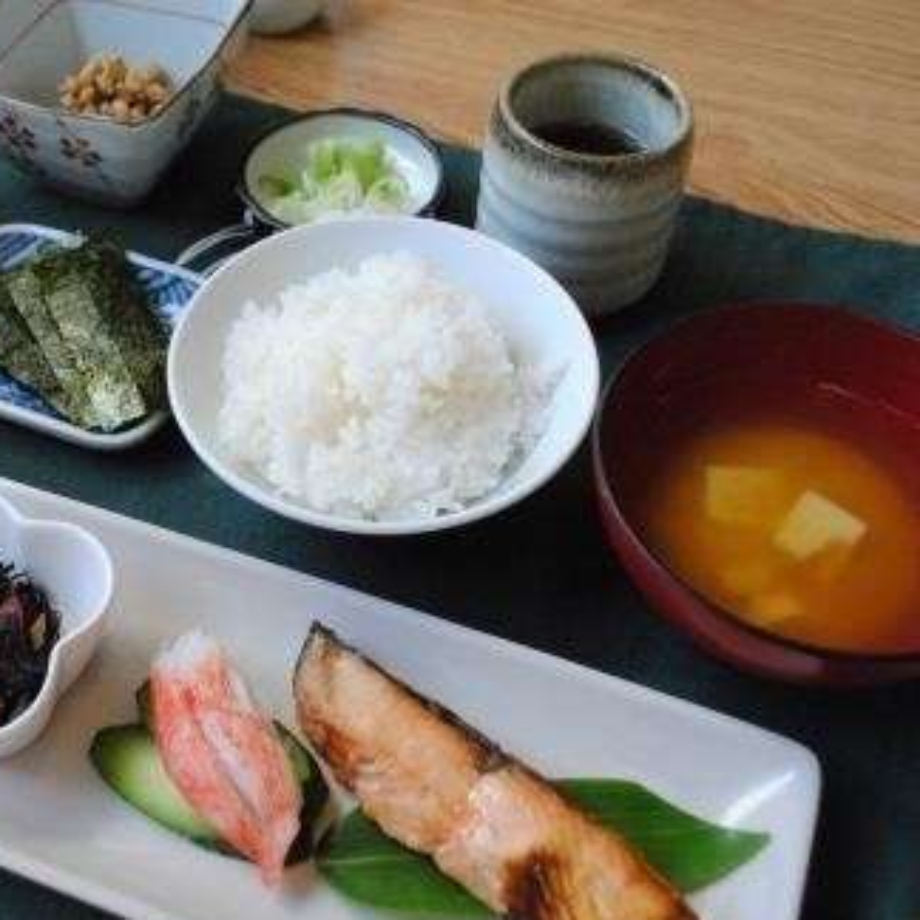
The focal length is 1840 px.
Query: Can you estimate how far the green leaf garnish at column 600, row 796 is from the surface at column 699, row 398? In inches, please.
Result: 4.8 in
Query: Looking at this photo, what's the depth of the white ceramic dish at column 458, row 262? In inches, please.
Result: 22.0 in
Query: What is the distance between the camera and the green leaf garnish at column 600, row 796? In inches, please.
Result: 18.3 in
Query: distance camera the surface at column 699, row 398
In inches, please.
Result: 20.4 in
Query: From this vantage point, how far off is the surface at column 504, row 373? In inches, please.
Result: 20.8 in
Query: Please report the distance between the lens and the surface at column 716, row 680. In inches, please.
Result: 19.6 in
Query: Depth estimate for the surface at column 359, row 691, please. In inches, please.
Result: 18.6 in
